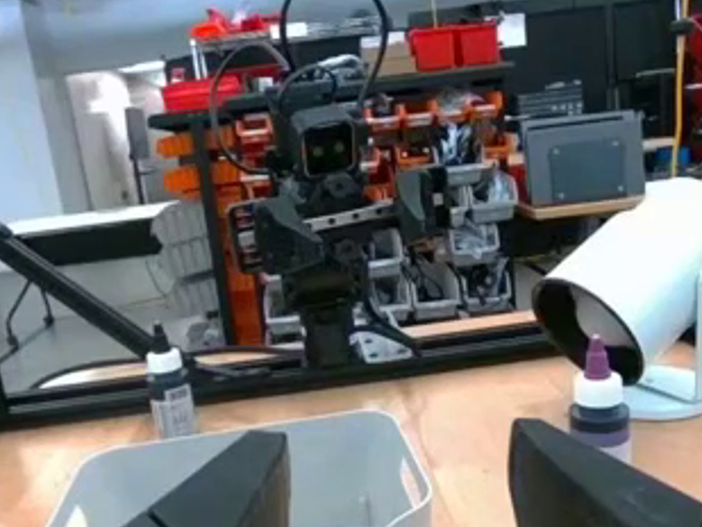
Q: Need depth of point (589, 146) from the camera. (in m) Just the number.
A: 2.28
Q: Measure point (439, 69) to point (507, 248), straight line. (in m) Just the number.
A: 0.60
Q: Which one is closer up, point (62, 414) or point (375, 119)?
A: point (62, 414)
